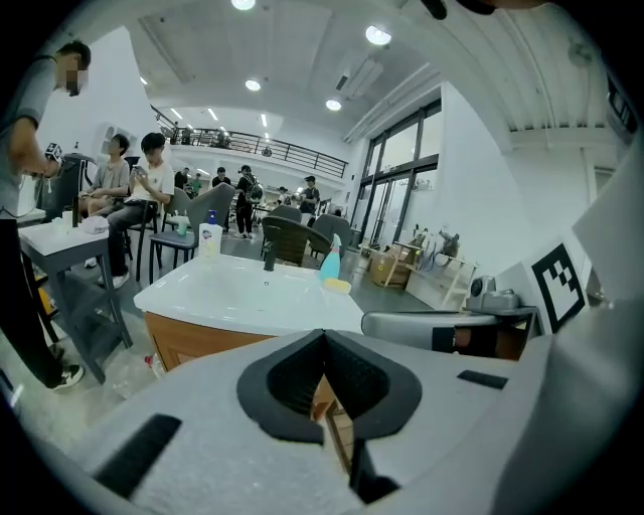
Input: I'm checking: the balcony at (285, 153) further than 12 m from the camera? Reply YES or NO.
Output: NO
Input: Range to the point at (376, 168) (metres)? Leave out the unit.
Output: 4.43
Input: How far back from the lens is the point at (363, 172) (metres)? Leave out the unit.
Output: 5.11
Input: Compared with the point at (359, 127), is the point at (343, 245) farther from the camera? Reply YES or NO.
Output: NO
Input: Is the point at (348, 346) nearer to the camera than the point at (376, 183), or the other way round?
Output: point at (348, 346)
Input: What's the range from the camera to the point at (346, 349) (metres)? Leave out the unit.
Output: 0.07
